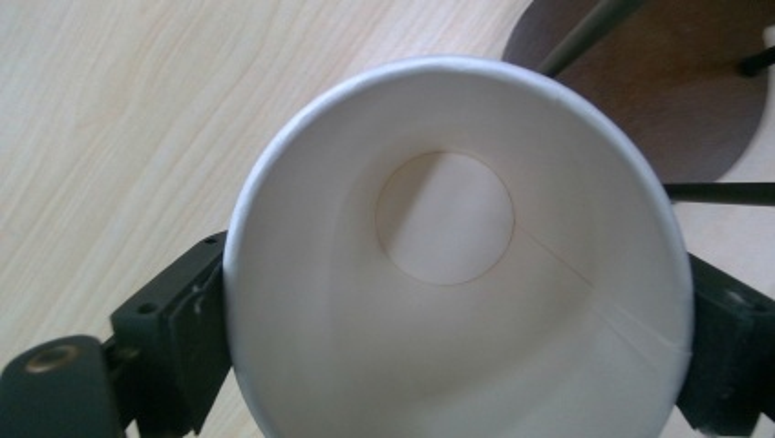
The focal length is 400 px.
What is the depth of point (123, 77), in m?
0.20
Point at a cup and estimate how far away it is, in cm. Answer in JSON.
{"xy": [448, 219], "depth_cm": 16.3}
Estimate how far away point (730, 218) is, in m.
0.17
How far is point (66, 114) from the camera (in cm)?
20.2
